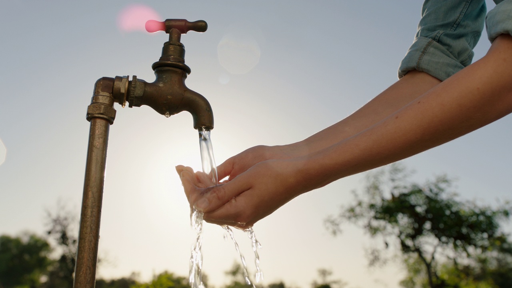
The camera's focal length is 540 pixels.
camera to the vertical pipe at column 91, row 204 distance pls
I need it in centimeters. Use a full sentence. The z-distance from the camera to the vertical pipe at column 91, row 204 is 65.3 centimeters.
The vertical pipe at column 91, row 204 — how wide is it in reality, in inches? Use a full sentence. In reality, the vertical pipe at column 91, row 204 is 0.9 inches wide.
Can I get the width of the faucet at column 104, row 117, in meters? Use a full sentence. The width across the faucet at column 104, row 117 works out to 0.162 meters.
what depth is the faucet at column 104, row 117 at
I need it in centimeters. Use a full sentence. The depth of the faucet at column 104, row 117 is 68.8 centimeters.
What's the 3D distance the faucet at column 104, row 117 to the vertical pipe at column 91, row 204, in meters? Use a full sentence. The 3D distance between the faucet at column 104, row 117 and the vertical pipe at column 91, row 204 comes to 0.112 meters.
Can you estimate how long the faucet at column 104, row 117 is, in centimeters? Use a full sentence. At full length, the faucet at column 104, row 117 measures close to 37.6 centimeters.
